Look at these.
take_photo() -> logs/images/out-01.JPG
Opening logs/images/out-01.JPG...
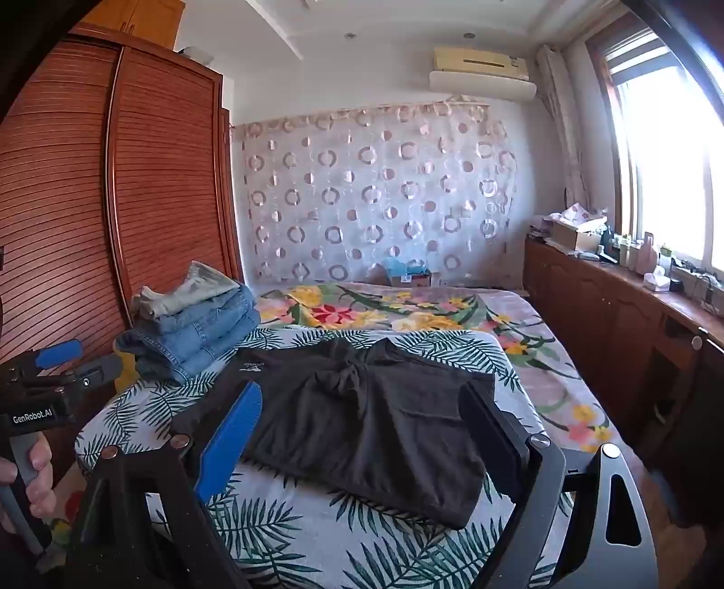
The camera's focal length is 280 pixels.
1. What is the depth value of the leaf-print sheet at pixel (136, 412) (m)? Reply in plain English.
The leaf-print sheet at pixel (136, 412) sits about 0.26 m away.
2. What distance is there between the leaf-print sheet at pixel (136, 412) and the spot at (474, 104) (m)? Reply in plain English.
Roughly 2.41 m in a straight line.
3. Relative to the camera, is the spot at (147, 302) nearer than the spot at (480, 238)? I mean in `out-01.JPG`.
Yes
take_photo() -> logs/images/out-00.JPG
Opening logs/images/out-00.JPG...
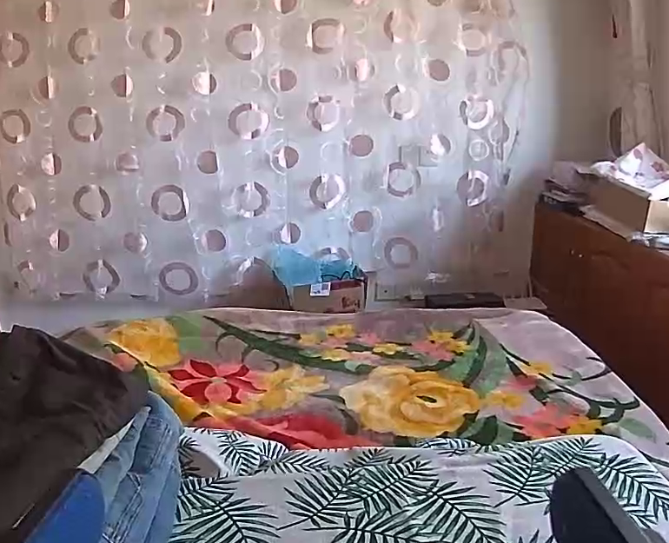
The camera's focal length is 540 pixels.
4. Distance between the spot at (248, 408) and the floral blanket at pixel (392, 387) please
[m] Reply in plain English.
My estimate is 0.32 m.
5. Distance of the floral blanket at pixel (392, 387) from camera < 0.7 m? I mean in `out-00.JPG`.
No
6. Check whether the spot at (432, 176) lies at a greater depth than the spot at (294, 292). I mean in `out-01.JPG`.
Yes
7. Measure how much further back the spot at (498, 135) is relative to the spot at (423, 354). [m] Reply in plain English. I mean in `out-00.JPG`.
0.78 m behind.
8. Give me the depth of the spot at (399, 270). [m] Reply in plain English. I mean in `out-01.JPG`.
Approximately 1.97 m.
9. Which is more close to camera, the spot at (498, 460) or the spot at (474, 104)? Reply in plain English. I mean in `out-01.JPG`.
The spot at (498, 460) sits closer.
